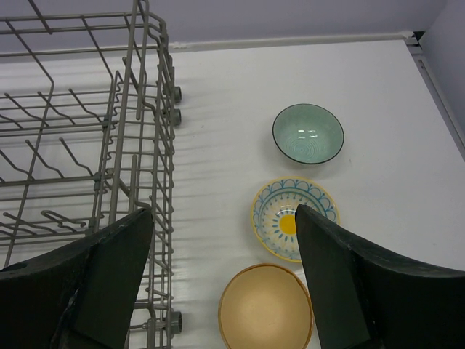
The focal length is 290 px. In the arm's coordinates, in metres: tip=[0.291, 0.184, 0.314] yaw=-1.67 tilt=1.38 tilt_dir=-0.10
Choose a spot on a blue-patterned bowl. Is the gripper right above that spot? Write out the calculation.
Blue-patterned bowl: at (277, 201)
Going straight down, the gripper lands at: (235, 285)
Error right in the picture ~ 0.065 m
Error up in the picture ~ 0.124 m
Picture right, in the arm's axes = (cos(yaw), sin(yaw)) = (cos(-1.67), sin(-1.67)) = (-0.099, -0.995)
Picture up, in the arm's axes = (-sin(yaw), cos(yaw)) = (0.995, -0.099)
Move = error right * picture right + error up * picture up = 0.065 * (-0.099, -0.995) + 0.124 * (0.995, -0.099) = (0.117, -0.077) m
Goal = tip + move = (0.291, 0.184) + (0.117, -0.077) = (0.408, 0.107) m
Distance to move = sqrt(0.117**2 + (-0.077)**2) = 0.140 m
Lined up (within 0.02 m)? 0.140 >= 0.02, so no
